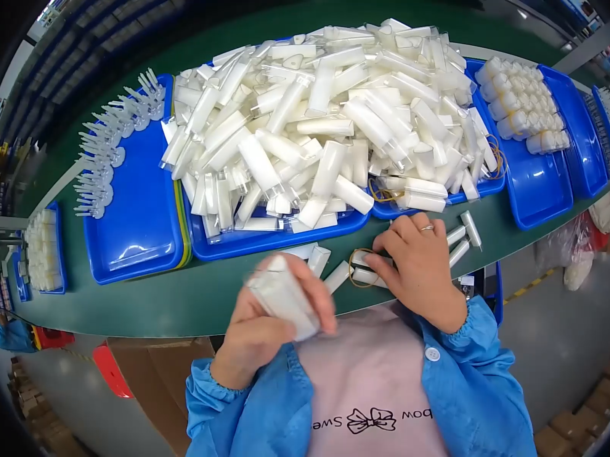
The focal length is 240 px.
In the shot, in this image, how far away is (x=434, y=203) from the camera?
0.844 feet

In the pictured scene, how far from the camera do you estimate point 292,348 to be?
0.27 meters

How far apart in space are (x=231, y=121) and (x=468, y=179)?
314mm

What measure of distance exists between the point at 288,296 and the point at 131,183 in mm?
329

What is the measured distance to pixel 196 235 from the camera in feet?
1.00

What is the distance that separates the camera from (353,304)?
1.014 ft

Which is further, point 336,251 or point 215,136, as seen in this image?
point 336,251

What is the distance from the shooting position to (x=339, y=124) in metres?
0.22

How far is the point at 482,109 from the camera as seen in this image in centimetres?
26.7

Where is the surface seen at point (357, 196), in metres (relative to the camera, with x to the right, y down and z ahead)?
(0.057, -0.035, 0.251)

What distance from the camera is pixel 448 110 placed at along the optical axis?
0.23m

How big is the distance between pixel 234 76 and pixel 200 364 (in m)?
0.38

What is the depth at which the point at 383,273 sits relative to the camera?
26.4 cm

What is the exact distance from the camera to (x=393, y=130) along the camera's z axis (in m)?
0.20

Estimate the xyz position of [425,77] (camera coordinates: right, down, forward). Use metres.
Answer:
(0.136, -0.175, 0.202)

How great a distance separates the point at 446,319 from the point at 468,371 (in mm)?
96

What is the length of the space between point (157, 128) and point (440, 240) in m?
0.45

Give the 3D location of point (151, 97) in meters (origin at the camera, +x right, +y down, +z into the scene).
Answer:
(-0.262, -0.217, 0.285)

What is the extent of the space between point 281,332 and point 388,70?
0.27 m
